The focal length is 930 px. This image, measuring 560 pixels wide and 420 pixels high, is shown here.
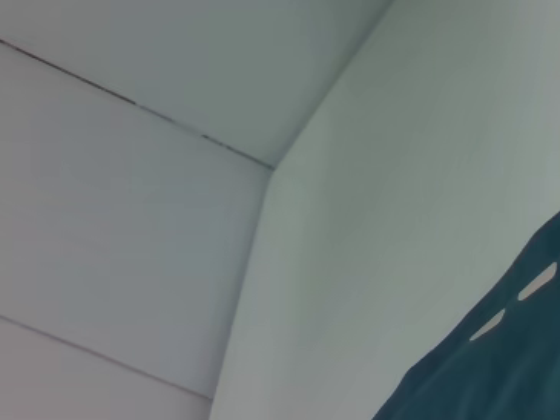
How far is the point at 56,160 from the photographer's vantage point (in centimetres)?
119.2

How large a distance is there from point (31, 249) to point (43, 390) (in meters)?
0.173

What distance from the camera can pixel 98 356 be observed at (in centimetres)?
108.1

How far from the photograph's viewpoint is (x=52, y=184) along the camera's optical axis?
1.172m

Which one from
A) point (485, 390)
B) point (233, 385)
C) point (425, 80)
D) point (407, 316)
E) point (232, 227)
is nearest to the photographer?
point (485, 390)

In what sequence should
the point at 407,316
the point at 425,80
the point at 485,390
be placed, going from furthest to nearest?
the point at 425,80, the point at 407,316, the point at 485,390

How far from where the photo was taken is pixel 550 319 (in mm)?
473

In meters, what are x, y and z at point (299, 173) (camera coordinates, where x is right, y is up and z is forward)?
(0.026, 0.047, 1.203)

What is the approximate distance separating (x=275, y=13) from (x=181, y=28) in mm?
125

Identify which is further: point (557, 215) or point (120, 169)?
point (120, 169)

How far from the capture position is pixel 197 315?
3.838 ft

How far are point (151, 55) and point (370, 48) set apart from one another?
296mm

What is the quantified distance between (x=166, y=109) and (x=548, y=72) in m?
0.766

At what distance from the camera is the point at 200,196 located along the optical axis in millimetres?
1270

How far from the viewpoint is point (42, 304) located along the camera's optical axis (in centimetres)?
108.2

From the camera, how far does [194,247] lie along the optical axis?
1221 mm

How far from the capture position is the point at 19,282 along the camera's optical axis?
42.61 inches

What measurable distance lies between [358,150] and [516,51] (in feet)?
1.061

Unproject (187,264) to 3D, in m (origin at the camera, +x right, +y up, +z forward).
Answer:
(-0.118, -0.070, 1.203)

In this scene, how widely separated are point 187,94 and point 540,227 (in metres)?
0.812

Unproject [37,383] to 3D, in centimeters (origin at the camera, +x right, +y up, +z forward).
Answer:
(-26.1, -18.7, 103.3)

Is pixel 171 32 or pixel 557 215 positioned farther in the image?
pixel 171 32

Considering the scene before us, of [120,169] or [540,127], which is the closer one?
[540,127]
